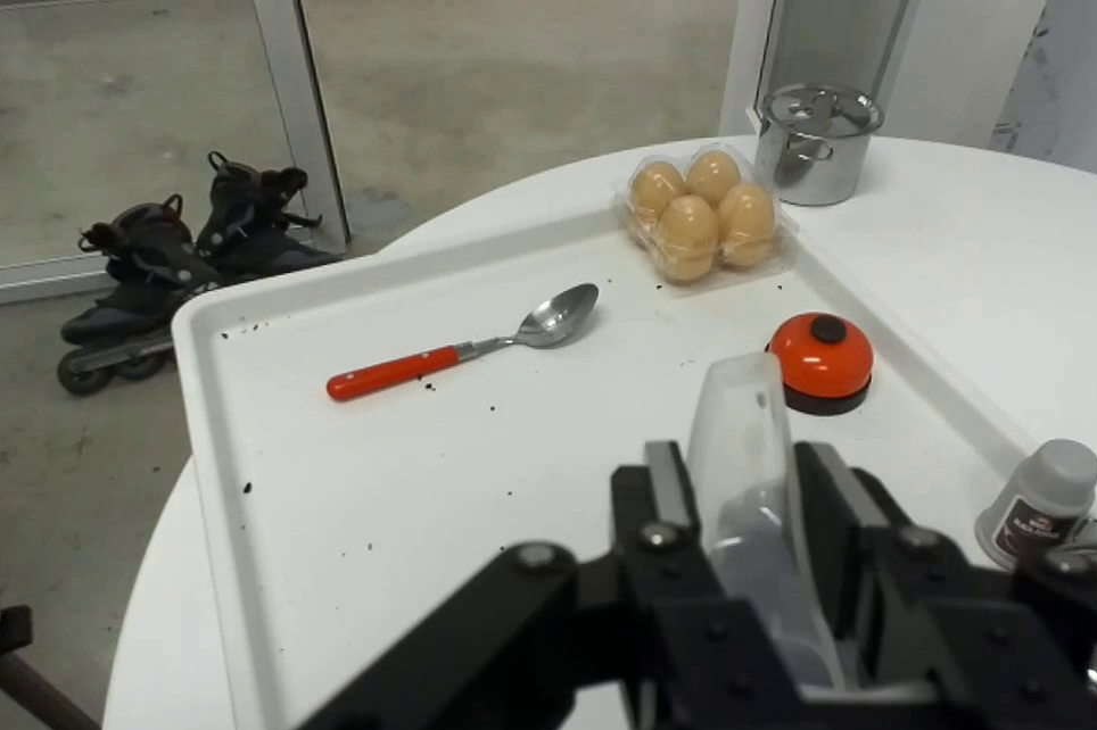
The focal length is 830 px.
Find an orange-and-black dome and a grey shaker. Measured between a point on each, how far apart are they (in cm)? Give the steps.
Orange-and-black dome: at (822, 358), depth: about 50.6 cm
Grey shaker: at (1044, 502), depth: about 41.1 cm
Gap across the image: about 11.2 cm
Depth gap = 50.6 - 41.1 = 9.5 cm
Distance = sqrt(gap across the image^2 + depth gap^2) = sqrt(11.2^2 + 9.5^2) = 14.7 cm
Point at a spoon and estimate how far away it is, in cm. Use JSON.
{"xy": [554, 318], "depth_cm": 56.6}
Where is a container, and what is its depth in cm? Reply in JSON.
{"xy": [745, 431], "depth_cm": 18.9}
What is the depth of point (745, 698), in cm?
8.8
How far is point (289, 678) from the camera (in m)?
0.411
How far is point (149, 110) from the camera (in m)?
2.026
